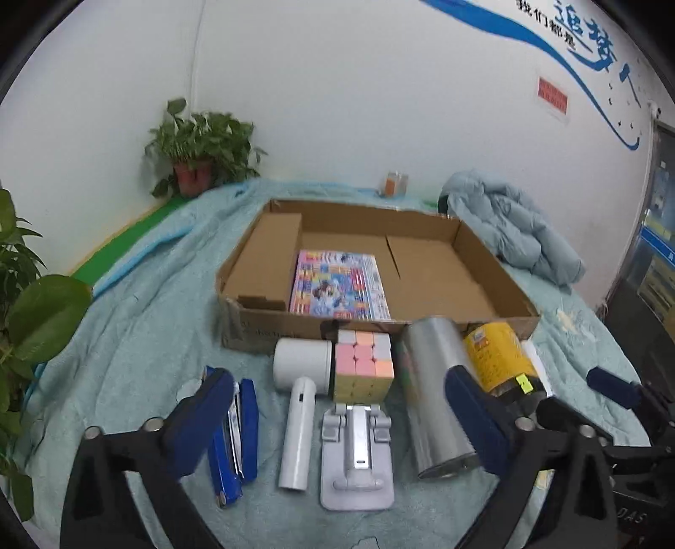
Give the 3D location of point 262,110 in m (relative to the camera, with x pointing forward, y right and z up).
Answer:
(0.872, -0.317, 0.770)

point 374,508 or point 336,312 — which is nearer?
point 374,508

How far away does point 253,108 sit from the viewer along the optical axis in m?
0.860

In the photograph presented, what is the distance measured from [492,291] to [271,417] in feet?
1.589

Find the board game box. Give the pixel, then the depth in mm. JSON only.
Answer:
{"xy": [337, 283], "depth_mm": 421}

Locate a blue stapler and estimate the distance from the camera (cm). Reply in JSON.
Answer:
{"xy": [234, 439], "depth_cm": 21.8}

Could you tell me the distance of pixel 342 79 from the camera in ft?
2.648

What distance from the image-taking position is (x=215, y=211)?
2.185 ft

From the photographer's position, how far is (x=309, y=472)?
222mm

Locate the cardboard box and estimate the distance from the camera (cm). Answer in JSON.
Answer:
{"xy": [498, 275], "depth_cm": 47.4}

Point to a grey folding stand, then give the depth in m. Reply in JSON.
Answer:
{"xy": [357, 455], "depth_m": 0.224}

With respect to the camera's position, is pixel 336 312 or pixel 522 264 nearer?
pixel 336 312

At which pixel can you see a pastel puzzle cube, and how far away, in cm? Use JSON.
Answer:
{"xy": [362, 365], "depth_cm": 27.7}

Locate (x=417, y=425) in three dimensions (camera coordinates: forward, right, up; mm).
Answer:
(239, 84, -140)

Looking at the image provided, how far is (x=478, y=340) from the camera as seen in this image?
11.80 inches

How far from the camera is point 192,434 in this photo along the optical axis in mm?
66

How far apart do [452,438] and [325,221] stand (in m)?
0.558

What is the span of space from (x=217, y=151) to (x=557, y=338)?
1123 millimetres

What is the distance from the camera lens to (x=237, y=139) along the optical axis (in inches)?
33.10

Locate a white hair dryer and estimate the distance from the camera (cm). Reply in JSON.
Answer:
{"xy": [297, 417], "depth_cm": 24.1}

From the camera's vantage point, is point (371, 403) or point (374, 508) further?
point (371, 403)

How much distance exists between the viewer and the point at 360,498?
0.640ft

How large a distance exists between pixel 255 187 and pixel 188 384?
2.595 feet
